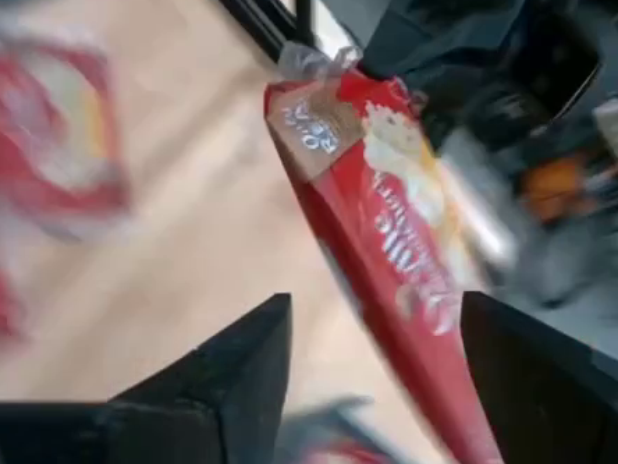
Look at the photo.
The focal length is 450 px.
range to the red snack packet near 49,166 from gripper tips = 13.8 inches
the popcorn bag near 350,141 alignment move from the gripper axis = 0.2 inches left, then 1.2 inches up
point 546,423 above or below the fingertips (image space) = below
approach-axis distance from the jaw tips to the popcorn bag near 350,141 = 2.3 inches
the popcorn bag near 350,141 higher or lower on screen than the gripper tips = higher
